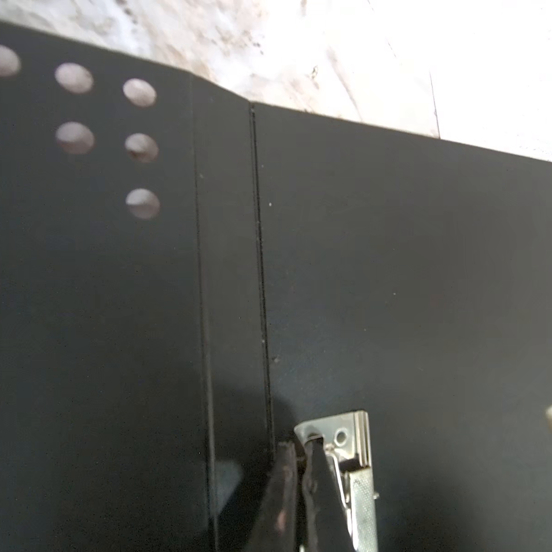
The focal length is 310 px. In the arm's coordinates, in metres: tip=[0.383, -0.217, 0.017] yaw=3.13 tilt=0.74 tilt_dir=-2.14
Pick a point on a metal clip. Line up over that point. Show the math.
Metal clip: pixel (343, 430)
Spot straight below the gripper: (297, 464)
Error right in the image ≈ 0.018 m
Error up in the image ≈ 0.008 m
Image right, in the arm's axes = (cos(yaw), sin(yaw)) = (cos(3.13), sin(3.13)) = (-1.000, 0.012)
Image up, in the arm's axes = (-sin(yaw), cos(yaw)) = (-0.012, -1.000)
Move = error right × image right + error up × image up = 0.018 × (-1.000, 0.012) + 0.008 × (-0.012, -1.000) = (-0.018, -0.008) m
Target = tip + move = (0.383, -0.217) + (-0.018, -0.008) = (0.365, -0.225) m
Distance to move = √((-0.018)² + (-0.008)²) = 0.01970 m
Lined up before moving (within 0.02 m)? 0.01970 < 0.02, so yes
